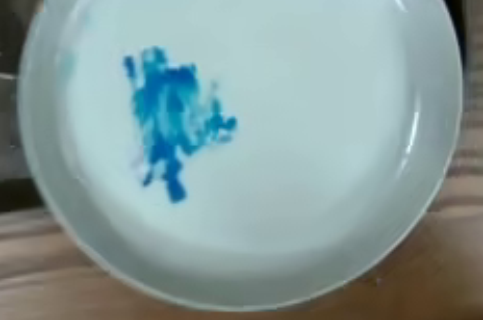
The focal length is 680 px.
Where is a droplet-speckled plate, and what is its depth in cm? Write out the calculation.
Pixel: (244, 77)
Edge pixels: (19, 92), (461, 92)
Span in pixels = 461 - 19 = 442 px
Physical span ≈ 19.2 cm
Distance from the camera = focal length * physical span / span in pixels = 680 * 19.2 / 442 = 29.5 cm
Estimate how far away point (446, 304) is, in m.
0.350
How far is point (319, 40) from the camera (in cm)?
30.2
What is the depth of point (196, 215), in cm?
32.1
